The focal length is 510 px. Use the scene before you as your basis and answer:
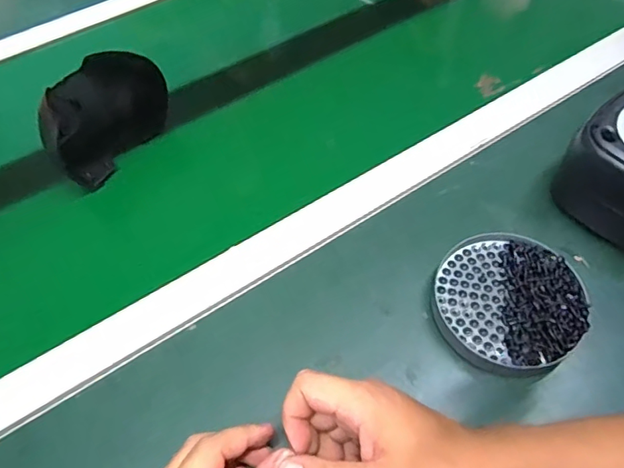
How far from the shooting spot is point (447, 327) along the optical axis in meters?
0.393

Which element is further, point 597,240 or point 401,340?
point 597,240

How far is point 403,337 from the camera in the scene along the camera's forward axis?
39.6 cm

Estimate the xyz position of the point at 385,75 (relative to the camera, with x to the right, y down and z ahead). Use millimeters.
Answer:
(159, -343, 1106)

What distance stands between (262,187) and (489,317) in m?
0.878

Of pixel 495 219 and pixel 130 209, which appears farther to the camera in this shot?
pixel 130 209

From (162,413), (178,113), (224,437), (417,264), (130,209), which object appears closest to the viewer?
(224,437)

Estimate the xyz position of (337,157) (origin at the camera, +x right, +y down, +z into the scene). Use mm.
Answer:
(59, -180, 1206)

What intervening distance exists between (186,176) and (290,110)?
278mm

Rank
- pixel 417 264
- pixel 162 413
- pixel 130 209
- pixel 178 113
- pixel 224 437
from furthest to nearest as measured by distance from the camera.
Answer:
pixel 178 113
pixel 130 209
pixel 417 264
pixel 162 413
pixel 224 437

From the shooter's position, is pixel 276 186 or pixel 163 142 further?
pixel 276 186

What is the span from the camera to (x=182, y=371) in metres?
0.391

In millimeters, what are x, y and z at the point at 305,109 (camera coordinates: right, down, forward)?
(-15, -284, 1164)

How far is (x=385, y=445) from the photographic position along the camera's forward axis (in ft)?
0.951

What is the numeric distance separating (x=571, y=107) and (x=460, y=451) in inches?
15.88

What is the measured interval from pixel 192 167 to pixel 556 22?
77.9cm

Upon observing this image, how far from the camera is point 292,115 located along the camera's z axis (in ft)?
3.842

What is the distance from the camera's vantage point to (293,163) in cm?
121.4

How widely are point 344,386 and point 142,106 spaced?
36.0 centimetres

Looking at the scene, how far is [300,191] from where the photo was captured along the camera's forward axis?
123.6cm

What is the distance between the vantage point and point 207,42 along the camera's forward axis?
1.169m

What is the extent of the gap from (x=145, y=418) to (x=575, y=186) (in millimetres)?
397

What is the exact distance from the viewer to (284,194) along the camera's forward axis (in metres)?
1.229
